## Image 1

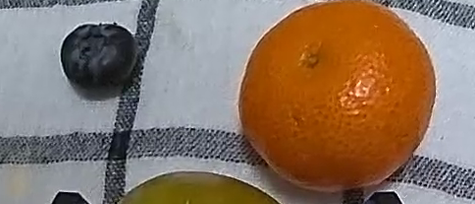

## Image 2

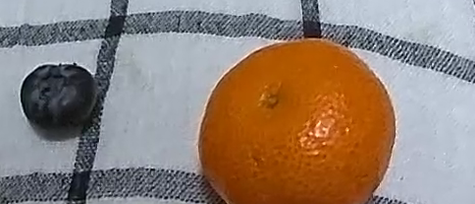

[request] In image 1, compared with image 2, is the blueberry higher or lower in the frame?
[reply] higher
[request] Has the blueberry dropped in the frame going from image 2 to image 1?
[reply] no
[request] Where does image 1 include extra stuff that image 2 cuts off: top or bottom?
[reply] bottom
